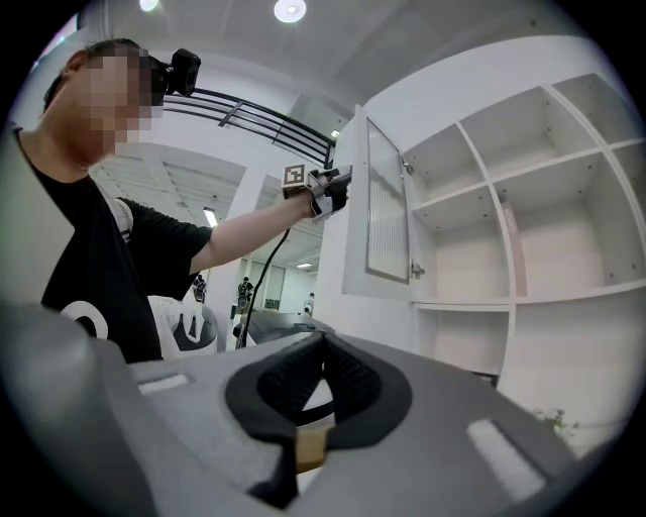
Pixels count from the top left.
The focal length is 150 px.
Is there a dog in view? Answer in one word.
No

Report the depth value at point (365, 201). In inches, please. Return JSON.
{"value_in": 14.4}

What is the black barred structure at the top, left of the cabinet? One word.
Railing

Which has the larger distance to the camera, point (391, 206) or point (417, 154)? Return JSON.
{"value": "point (417, 154)"}

From the camera, how far is the door @ (384, 202) in inches? Return JSON.
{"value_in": 16.3}

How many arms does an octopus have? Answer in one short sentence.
An octopus has eight arms.

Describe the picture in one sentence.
Seen past a dark gripper, a person in a black T-shirt wearing a head-mounted device reaches toward the open glass-panelled door of a white cabinet with empty shelves.

